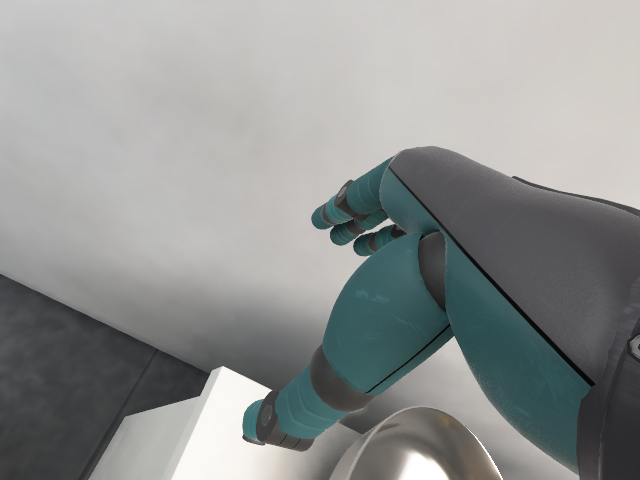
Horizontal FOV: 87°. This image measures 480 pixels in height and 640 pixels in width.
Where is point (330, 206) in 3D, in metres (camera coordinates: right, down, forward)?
(0.006, -0.018, 0.179)

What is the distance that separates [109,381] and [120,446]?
26.8 cm

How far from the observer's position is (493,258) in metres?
0.06

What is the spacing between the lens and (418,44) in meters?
0.27

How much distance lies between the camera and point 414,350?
0.276 ft

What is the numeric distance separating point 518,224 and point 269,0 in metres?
0.30

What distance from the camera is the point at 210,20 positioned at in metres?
0.30

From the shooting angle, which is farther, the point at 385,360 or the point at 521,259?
the point at 385,360

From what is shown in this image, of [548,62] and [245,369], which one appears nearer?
[548,62]

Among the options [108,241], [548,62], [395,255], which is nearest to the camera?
[395,255]

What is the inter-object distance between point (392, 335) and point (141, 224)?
1.932 feet

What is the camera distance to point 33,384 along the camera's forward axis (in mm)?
895

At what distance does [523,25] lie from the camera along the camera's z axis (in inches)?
9.69

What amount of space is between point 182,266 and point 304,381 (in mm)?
598

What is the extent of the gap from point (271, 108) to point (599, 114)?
289mm

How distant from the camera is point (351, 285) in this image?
0.09m

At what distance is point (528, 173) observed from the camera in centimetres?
32.9

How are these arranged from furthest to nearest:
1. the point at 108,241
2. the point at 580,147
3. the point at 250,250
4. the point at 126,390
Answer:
1. the point at 126,390
2. the point at 108,241
3. the point at 250,250
4. the point at 580,147

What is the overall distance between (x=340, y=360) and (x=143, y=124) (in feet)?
1.38

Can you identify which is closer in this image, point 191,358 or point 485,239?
point 485,239

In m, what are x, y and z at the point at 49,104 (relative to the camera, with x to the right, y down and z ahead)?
(-0.339, -0.170, 0.424)

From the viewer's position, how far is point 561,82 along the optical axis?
266 mm

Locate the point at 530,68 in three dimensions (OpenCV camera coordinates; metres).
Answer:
(0.165, -0.134, 0.265)
